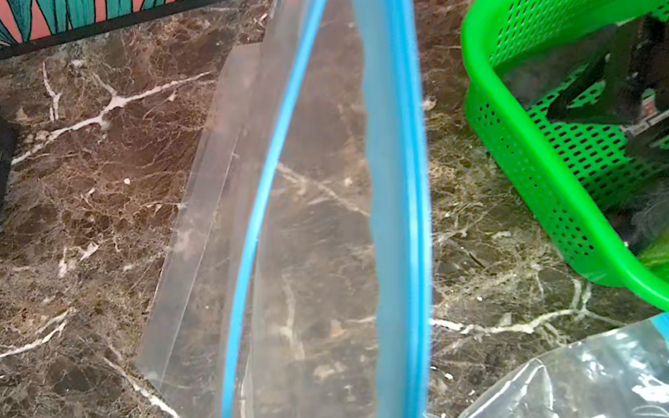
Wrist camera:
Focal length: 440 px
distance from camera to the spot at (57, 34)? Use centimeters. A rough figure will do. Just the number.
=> 44
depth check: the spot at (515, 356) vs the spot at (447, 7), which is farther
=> spot at (447, 7)
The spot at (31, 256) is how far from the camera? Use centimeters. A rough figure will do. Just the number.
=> 36
